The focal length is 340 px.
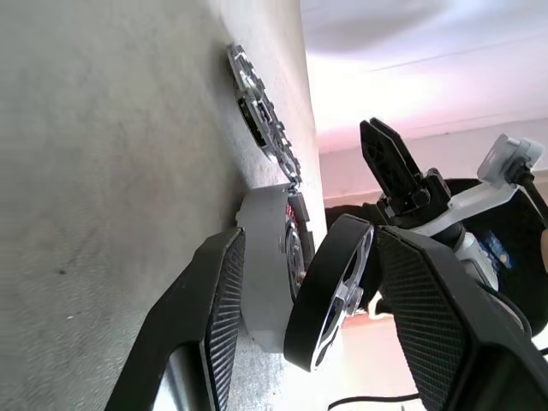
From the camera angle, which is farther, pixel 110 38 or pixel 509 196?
pixel 509 196

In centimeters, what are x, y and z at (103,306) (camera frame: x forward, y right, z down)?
(8.5, -4.4, 2.5)

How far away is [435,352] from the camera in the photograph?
0.230 feet

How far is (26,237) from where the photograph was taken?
0.229ft

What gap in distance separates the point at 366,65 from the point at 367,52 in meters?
0.040

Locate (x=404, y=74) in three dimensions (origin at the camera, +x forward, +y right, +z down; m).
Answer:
(0.848, 0.321, -0.336)

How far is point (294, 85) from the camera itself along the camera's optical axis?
0.424 metres

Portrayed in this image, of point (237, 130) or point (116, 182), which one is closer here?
point (116, 182)

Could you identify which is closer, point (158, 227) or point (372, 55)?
point (158, 227)

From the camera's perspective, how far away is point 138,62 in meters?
0.117

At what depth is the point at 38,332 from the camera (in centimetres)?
6.8

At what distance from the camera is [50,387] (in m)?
0.068

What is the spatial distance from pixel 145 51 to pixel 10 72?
0.058 meters

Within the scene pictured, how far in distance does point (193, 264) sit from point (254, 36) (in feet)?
0.780

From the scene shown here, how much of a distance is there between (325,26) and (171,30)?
66.3cm

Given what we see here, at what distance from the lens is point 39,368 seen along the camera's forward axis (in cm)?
6.7

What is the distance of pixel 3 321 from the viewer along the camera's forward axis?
0.206 ft

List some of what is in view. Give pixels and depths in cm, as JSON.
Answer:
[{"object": "black-rimmed spoked rotor", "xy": [332, 296], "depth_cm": 14.7}]
